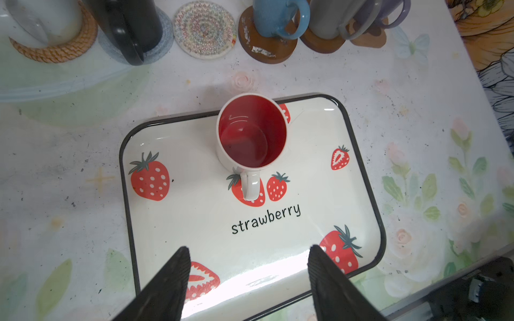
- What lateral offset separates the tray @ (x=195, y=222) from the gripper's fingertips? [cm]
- Left: 7.4 centimetres
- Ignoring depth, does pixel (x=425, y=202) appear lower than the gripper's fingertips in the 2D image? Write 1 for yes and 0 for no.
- 0
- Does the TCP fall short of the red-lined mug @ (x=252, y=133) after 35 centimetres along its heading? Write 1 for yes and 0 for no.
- 0
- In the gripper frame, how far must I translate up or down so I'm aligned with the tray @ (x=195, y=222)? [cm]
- Down: 10.1 centimetres
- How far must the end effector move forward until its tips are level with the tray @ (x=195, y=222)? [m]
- ~0.122 metres
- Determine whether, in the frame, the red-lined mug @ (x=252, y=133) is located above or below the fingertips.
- Above
